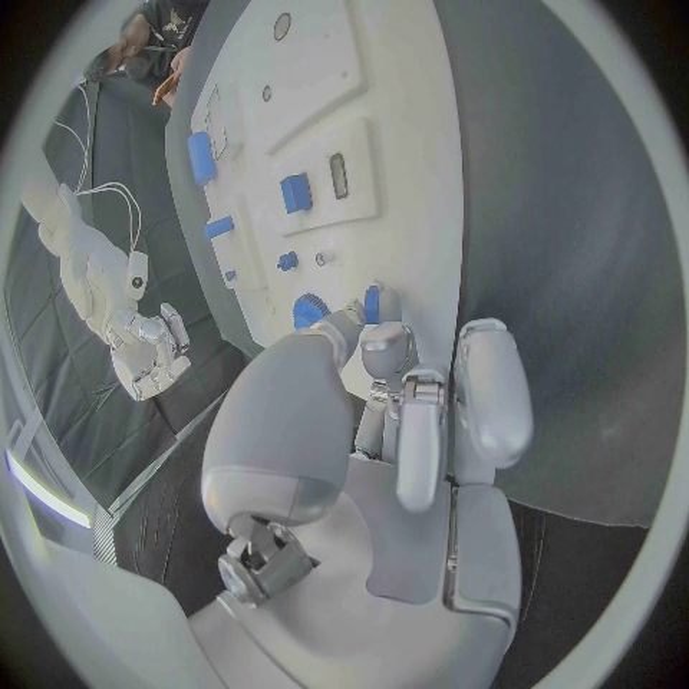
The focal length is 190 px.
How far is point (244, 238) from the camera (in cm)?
21.3
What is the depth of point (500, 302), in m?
0.10
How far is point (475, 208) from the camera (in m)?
0.09
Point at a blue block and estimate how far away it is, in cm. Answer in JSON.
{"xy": [294, 190], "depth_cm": 12.3}
